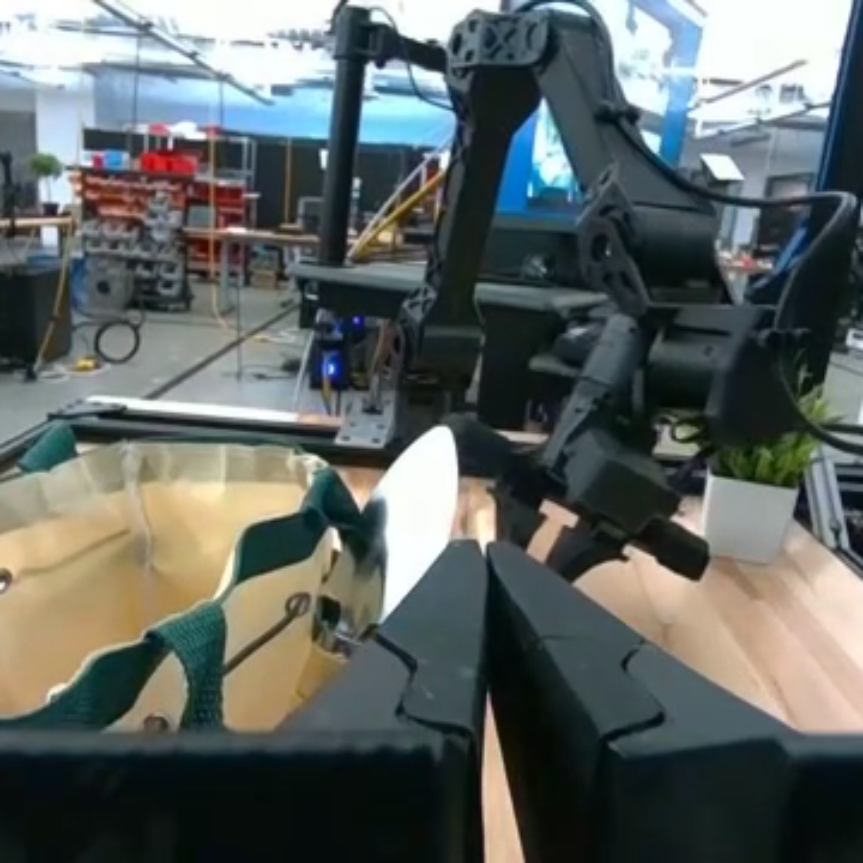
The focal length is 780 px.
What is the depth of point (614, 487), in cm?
38.3
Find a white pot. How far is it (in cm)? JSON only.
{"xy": [746, 514], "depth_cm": 49.9}
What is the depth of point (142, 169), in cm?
386.9
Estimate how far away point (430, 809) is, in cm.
3.6
